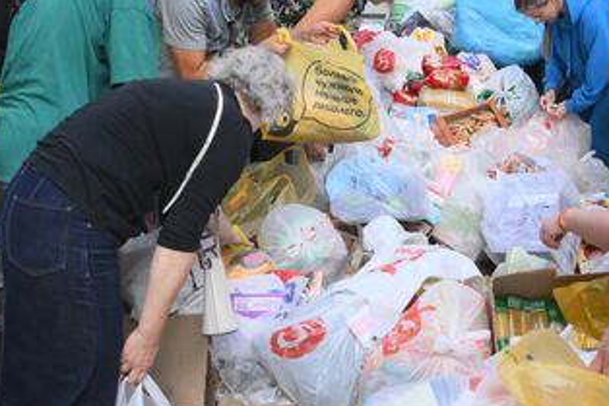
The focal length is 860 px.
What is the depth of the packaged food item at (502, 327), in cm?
293.7
